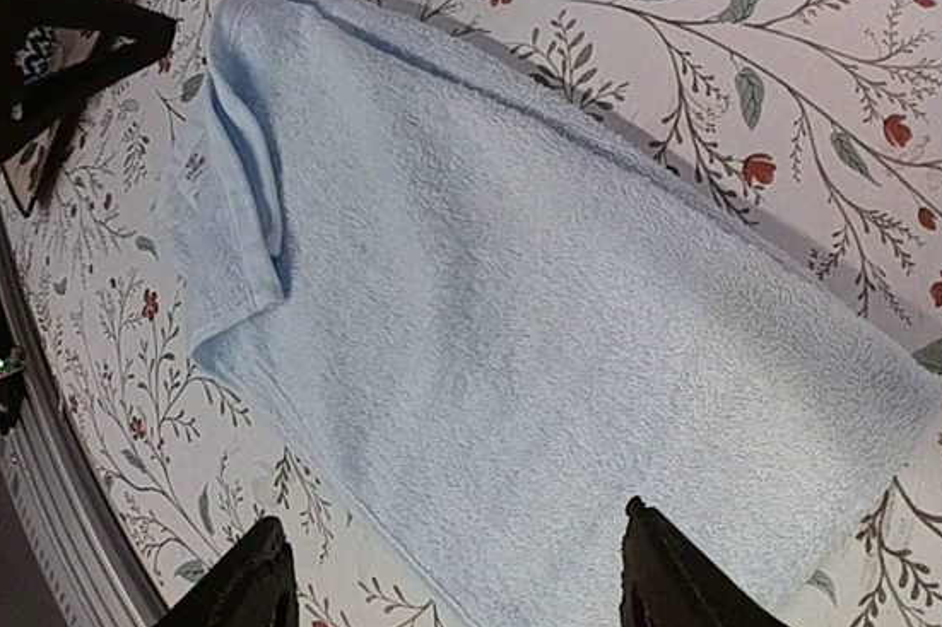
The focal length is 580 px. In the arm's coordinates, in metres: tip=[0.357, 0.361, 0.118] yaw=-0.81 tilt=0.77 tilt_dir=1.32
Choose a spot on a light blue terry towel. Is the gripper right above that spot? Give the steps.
Light blue terry towel: pixel (506, 330)
Going straight down, the gripper lands at: (595, 454)
Error right in the picture ≈ -0.029 m
Error up in the picture ≈ 0.042 m
Picture right, in the arm's axes = (cos(yaw), sin(yaw)) = (cos(-0.81), sin(-0.81)) = (0.689, -0.724)
Picture up, in the arm's axes = (-sin(yaw), cos(yaw)) = (0.724, 0.689)
Move = error right × picture right + error up × picture up = -0.029 × (0.689, -0.724) + 0.042 × (0.724, 0.689) = (0.010, 0.050) m
New position = tip + move = (0.357, 0.361) + (0.010, 0.050) = (0.367, 0.411) m
Distance to move = √(0.010² + 0.050²) = 0.051 m
Lined up (within 0.02 m)? 0.051 ≥ 0.02, so no
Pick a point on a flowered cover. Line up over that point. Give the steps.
Flowered cover: pixel (768, 9)
Going straight down, the gripper lands at: (595, 454)
Error right in the picture ≈ 0.077 m
Error up in the picture ≈ 0.149 m
Picture right, in the arm's axes = (cos(yaw), sin(yaw)) = (cos(-0.81), sin(-0.81)) = (0.689, -0.724)
Picture up, in the arm's axes = (-sin(yaw), cos(yaw)) = (0.724, 0.689)
Move = error right × picture right + error up × picture up = 0.077 × (0.689, -0.724) + 0.149 × (0.724, 0.689) = (0.161, 0.047) m
New position = tip + move = (0.357, 0.361) + (0.161, 0.047) = (0.518, 0.408) m
Distance to move = √(0.161² + 0.047²) = 0.168 m
Lined up before moving (within 0.02 m)? 0.168 ≥ 0.02, so no
